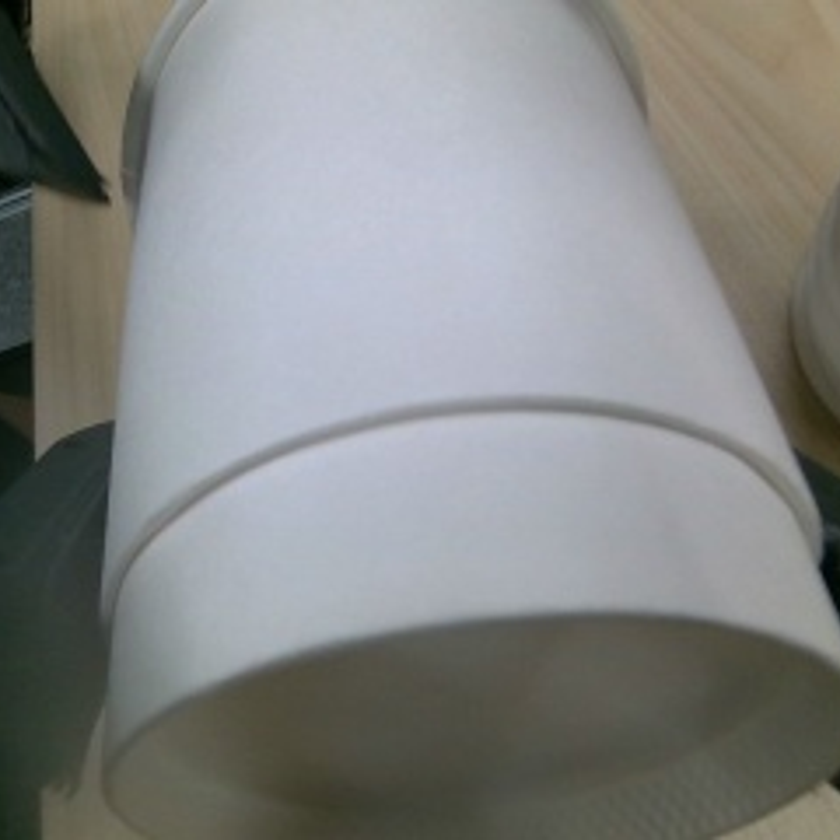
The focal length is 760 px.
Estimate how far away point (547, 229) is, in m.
0.066
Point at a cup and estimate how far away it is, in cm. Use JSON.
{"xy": [442, 351], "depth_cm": 5.8}
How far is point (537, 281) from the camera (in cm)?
6.2
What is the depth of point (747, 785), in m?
0.073
